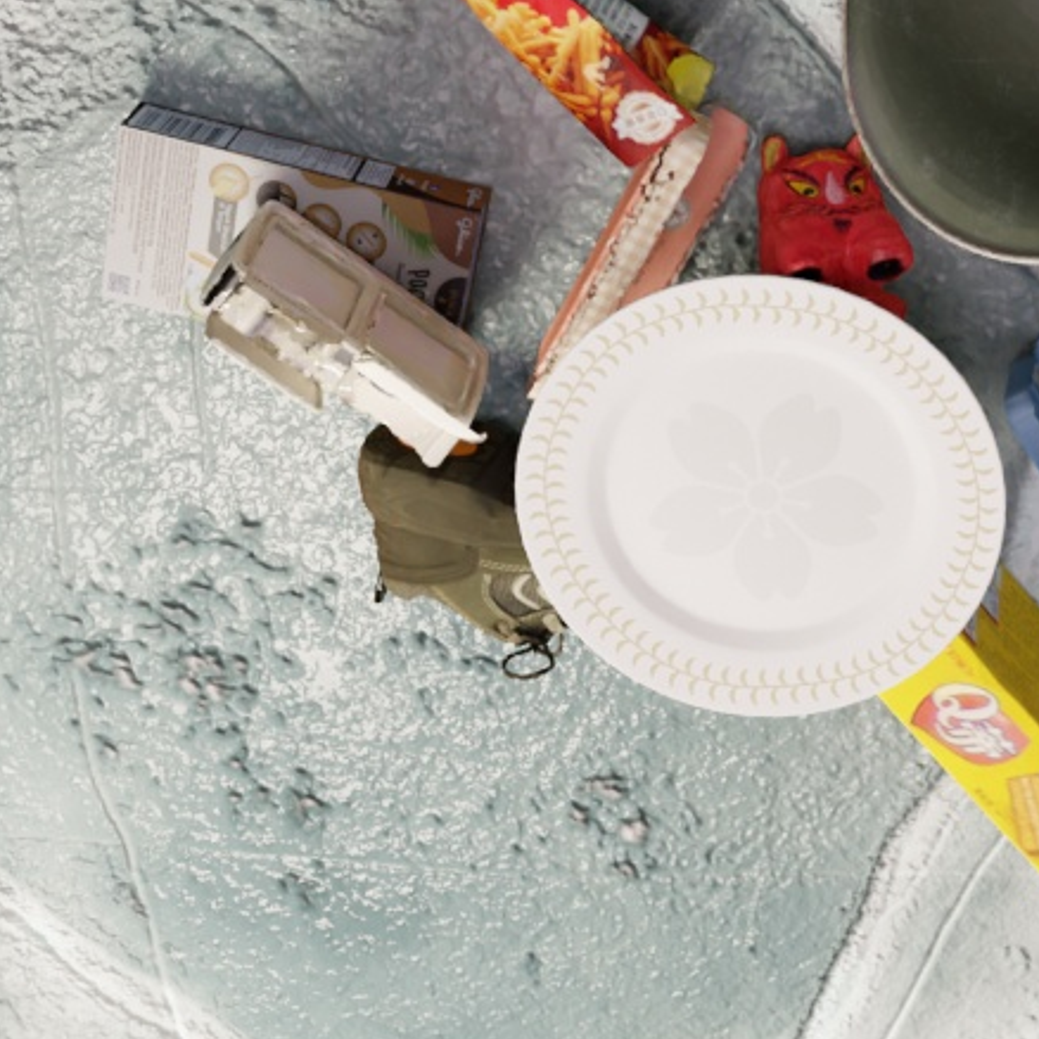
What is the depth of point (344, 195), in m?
1.116
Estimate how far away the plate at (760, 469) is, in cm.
108.2
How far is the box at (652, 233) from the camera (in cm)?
111.3
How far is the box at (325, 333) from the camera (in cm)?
103.6
